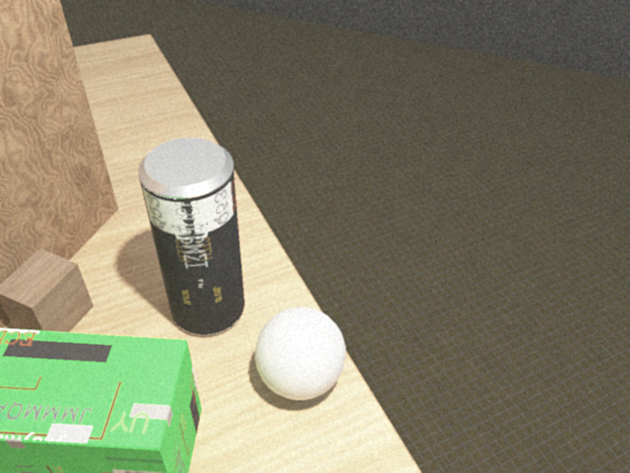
Looking at the can, how wide is it?
Maybe 51 mm.
camera to the can distance pls
321 mm, roughly.
What width must the gripper clear to close on the ball?
It measures about 54 mm.
How much is the distance from the ball located at column 300, row 353 to the can located at column 195, row 232?
Straight line: 92 mm.
